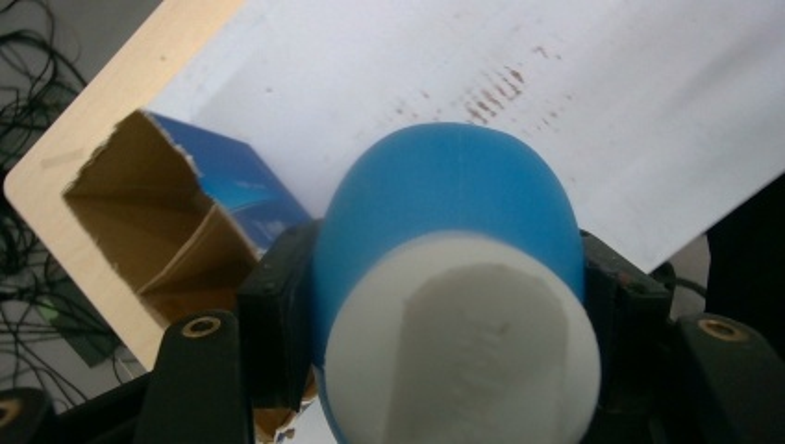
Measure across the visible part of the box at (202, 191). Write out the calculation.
True span ~ 17.4 cm
Edges: (115, 267), (251, 149)
Span in pixels = sqrt((251 - 115)**2 + (267 - 149)**2) = 180 px
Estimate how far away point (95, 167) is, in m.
0.312
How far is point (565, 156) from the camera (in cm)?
41.1
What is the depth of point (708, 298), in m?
0.558
